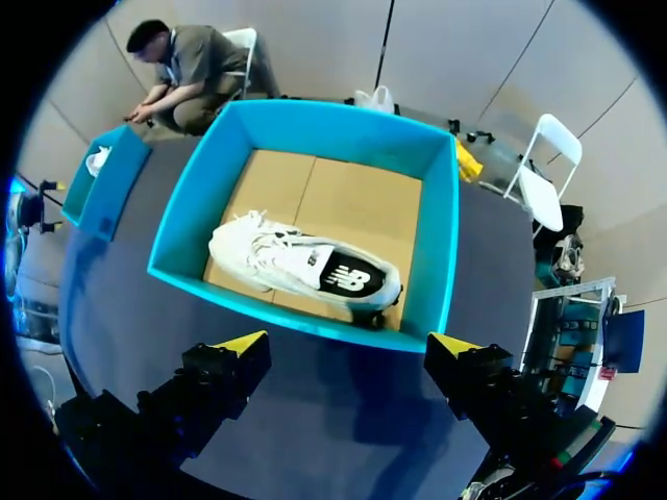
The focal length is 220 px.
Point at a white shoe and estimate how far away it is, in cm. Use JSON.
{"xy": [303, 271], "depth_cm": 23.7}
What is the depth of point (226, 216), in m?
0.360
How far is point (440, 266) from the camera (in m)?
0.245
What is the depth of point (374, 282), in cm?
29.9
